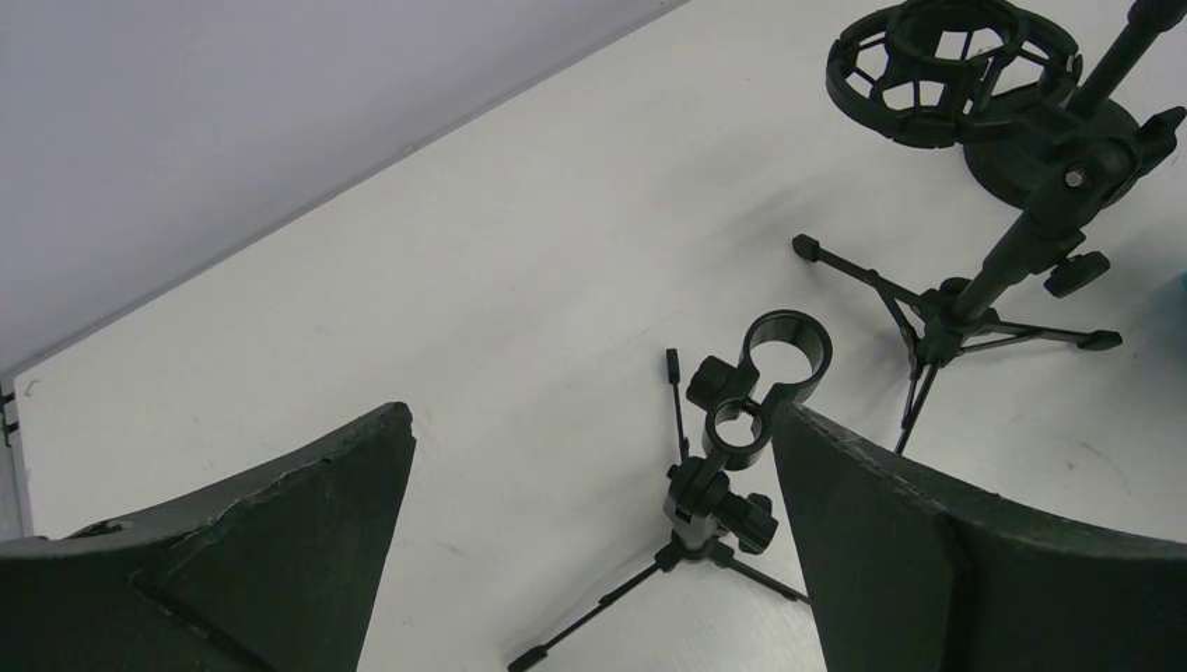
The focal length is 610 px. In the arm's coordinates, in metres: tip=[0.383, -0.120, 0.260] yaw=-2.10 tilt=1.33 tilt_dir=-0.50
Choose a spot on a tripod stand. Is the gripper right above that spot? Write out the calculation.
Tripod stand: at (706, 511)
Going straight down, the gripper lands at: (655, 548)
Error right in the image ≈ 0.026 m
Error up in the image ≈ -0.014 m, ignoring height (the point only appears above the landing spot because of the viewpoint)
Image right, in the arm's axes = (cos(yaw), sin(yaw)) = (cos(-2.10), sin(-2.10)) = (-0.505, -0.863)
Image up, in the arm's axes = (-sin(yaw), cos(yaw)) = (0.863, -0.505)
Move = error right · image right + error up · image up = 0.026 · (-0.505, -0.863) + (-0.014) · (0.863, -0.505) = (-0.025, -0.015) m
Goal = tip + move = (0.383, -0.120) + (-0.025, -0.015) = (0.358, -0.135) m
Distance to move = √((-0.025)² + (-0.015)²) = 0.029 m
Lined up (within 0.02 m)? 0.029 ≥ 0.02, so no
